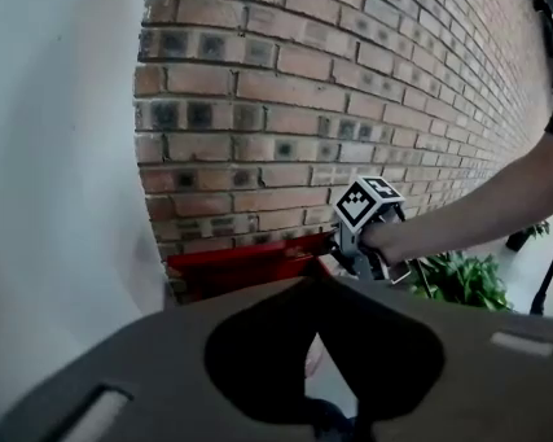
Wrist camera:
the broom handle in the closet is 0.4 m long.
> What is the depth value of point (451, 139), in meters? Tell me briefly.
0.535 m or so.
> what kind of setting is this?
beside a brick wall
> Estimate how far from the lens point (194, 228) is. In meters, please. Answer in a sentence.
It's roughly 0.440 m from the lens.
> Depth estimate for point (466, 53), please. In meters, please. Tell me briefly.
0.328 m, roughly.
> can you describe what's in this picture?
someone's arm reaches in holding a device with a black and white marker cube on it, near a red object by a brick wall, with some green leaves off to the right.
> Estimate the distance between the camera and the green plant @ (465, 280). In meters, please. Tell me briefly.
Close to 0.532 m.
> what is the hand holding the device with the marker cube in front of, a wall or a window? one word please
wall
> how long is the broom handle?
the broom handle is 0.4 m long.
